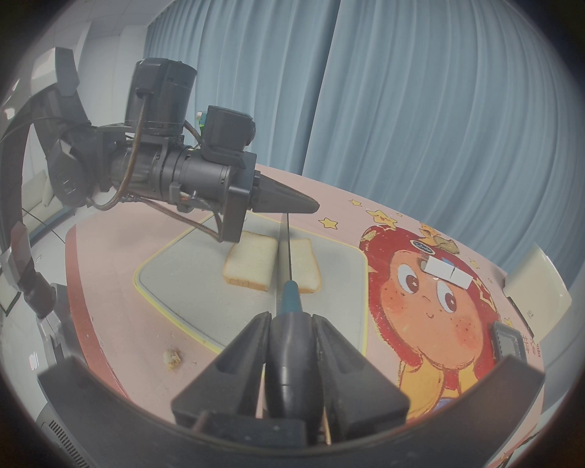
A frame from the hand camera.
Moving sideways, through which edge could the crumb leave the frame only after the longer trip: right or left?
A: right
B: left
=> A
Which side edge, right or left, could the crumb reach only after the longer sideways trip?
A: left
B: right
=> B
